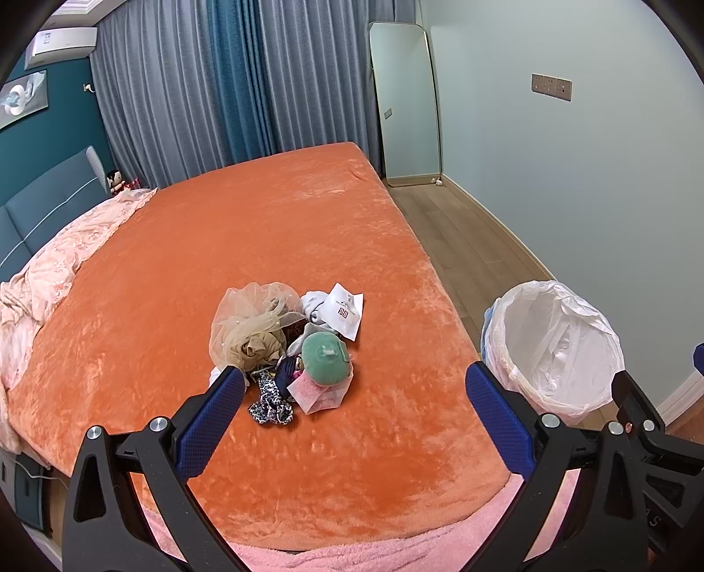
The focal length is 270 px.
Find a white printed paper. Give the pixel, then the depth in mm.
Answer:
(343, 310), 420 mm

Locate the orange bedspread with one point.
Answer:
[247, 229]

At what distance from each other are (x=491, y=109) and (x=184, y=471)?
5.770ft

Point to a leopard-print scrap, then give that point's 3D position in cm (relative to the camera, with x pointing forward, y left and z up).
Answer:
(269,403), at (31.4, 10.7, -15.0)

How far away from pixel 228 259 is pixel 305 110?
164.1cm

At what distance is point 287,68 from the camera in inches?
56.99

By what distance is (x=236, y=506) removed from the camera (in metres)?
0.226

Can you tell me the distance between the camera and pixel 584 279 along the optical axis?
33.07 inches

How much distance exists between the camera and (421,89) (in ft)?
5.593

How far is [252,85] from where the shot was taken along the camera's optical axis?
147.1 cm

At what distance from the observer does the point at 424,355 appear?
14.80 inches

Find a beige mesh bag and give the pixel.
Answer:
(253, 324)

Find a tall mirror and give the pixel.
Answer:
(405, 106)

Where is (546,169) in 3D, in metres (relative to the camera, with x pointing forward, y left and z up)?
(0.928, -0.888, 0.539)

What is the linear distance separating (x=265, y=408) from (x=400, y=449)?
178 millimetres

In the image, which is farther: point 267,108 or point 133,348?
point 267,108

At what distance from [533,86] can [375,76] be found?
4.188ft

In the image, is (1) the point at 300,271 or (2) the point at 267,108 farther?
(2) the point at 267,108

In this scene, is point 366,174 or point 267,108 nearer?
point 366,174

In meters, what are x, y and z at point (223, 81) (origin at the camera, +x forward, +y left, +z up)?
(1.400, 0.955, 1.514)

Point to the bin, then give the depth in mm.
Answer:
(552, 343), 431 mm

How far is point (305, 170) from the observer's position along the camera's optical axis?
3.627ft

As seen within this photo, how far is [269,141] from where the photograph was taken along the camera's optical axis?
179.7 centimetres
